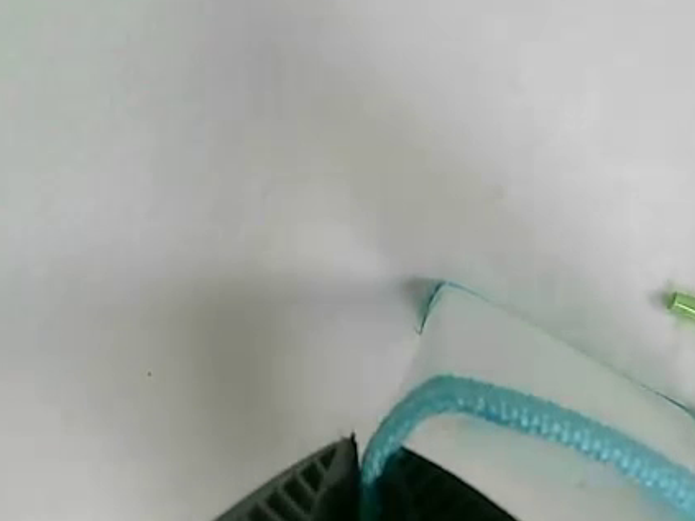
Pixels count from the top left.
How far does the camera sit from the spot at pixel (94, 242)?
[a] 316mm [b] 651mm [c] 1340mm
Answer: [a] 316mm
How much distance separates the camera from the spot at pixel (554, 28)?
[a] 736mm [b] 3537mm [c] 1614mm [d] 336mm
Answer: [d] 336mm
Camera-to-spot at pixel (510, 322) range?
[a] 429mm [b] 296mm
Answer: [b] 296mm
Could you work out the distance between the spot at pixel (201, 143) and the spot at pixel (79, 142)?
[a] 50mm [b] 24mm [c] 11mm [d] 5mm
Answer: [a] 50mm
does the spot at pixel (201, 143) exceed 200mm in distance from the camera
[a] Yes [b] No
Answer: [a] Yes
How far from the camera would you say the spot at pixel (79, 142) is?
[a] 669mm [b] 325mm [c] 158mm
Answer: [b] 325mm
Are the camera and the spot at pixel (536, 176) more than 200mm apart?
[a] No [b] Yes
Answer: [b] Yes
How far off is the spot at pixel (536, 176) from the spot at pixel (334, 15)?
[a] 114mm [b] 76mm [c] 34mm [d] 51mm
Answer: [a] 114mm
